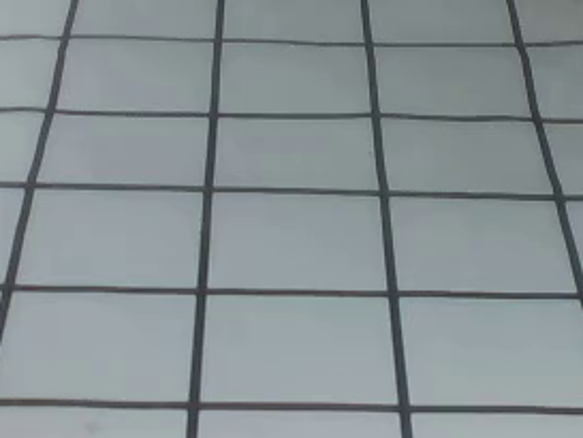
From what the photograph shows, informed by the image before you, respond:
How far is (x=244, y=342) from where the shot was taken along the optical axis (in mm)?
300

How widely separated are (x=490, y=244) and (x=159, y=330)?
0.087 m

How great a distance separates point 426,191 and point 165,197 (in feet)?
0.226

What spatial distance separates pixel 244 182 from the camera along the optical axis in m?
0.347

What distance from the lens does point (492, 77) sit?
0.387m

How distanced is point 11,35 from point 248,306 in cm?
14.6

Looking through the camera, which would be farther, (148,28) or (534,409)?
(148,28)

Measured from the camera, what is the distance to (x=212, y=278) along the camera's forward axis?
0.317 meters

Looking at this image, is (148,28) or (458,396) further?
(148,28)

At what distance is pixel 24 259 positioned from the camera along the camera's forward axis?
32.3 cm

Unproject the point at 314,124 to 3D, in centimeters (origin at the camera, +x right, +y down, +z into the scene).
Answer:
(0.7, -2.6, 36.9)

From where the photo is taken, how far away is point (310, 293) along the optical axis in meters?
0.313

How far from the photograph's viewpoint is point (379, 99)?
1.240ft

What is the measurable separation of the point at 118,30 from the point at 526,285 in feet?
0.534

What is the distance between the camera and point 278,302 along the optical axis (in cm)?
31.1

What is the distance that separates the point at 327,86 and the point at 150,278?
0.097m

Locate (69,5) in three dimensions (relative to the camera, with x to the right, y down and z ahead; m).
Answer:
(-0.071, -0.068, 0.422)

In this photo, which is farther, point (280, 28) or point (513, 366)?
point (280, 28)

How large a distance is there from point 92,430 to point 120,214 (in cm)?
7.5

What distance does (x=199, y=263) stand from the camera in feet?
1.055

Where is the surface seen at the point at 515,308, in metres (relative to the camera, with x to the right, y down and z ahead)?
(0.053, 0.021, 0.309)
